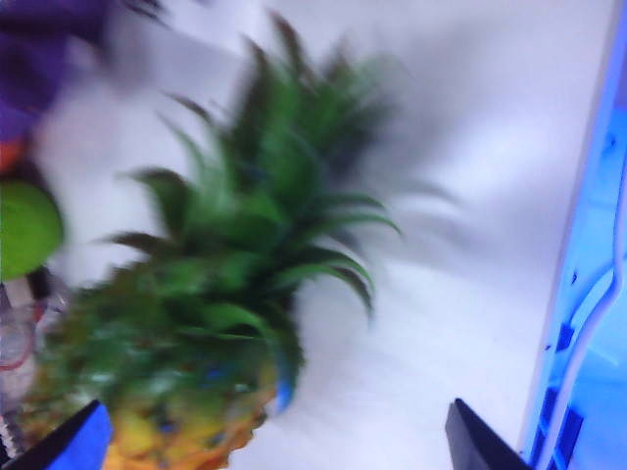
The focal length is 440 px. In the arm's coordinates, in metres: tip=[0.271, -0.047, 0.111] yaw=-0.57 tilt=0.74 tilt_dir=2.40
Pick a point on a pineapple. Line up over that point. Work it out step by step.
Pineapple: at (183, 343)
Where the gripper would land: (465, 266)
Error right in the picture ~ -0.059 m
Error up in the picture ~ -0.023 m
Picture right, in the arm's axes = (cos(yaw), sin(yaw)) = (cos(-0.57), sin(-0.57)) = (0.842, -0.540)
Picture up, in the arm's axes = (-sin(yaw), cos(yaw)) = (0.540, 0.842)
Move = error right * picture right + error up * picture up = -0.059 * (0.842, -0.540) + (-0.023) * (0.540, 0.842) = (-0.062, 0.012) m
Target = tip + move = (0.271, -0.047) + (-0.062, 0.012) = (0.209, -0.035) m
Distance to move = sqrt((-0.062)**2 + 0.012**2) = 0.063 m
Lined up before moving (within 0.02 m)? 0.063 >= 0.02, so no
